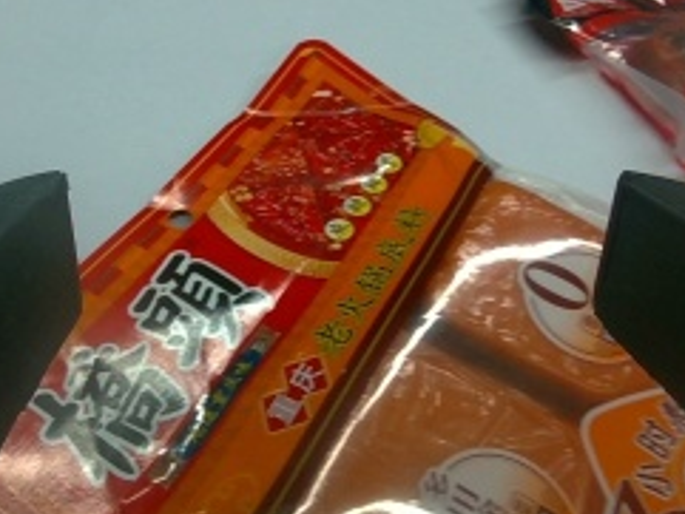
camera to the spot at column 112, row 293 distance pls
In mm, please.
170
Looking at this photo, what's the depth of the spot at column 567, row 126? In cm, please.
25.0
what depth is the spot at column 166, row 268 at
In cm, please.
17.8
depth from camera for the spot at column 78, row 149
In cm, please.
20.7
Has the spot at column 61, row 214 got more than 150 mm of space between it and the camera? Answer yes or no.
no
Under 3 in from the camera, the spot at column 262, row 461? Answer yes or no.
no
